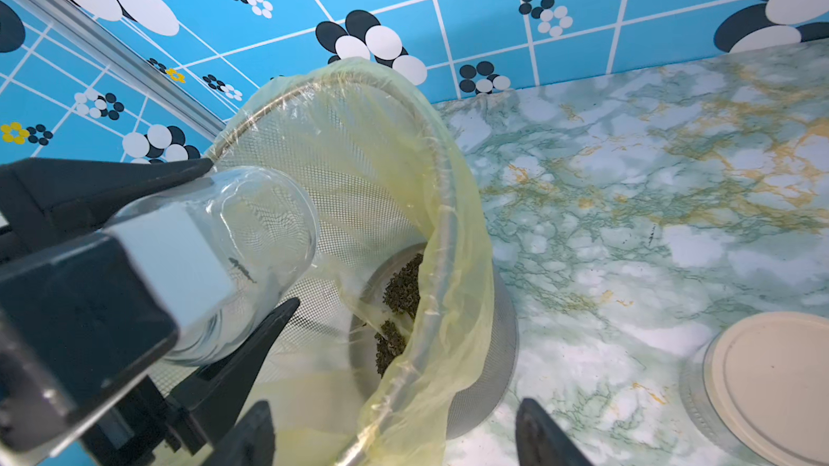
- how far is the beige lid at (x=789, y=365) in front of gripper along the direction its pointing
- 0.085 m
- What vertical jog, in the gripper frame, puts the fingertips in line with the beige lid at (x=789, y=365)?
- down: 0.072 m
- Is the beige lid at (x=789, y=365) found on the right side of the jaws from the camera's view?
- yes
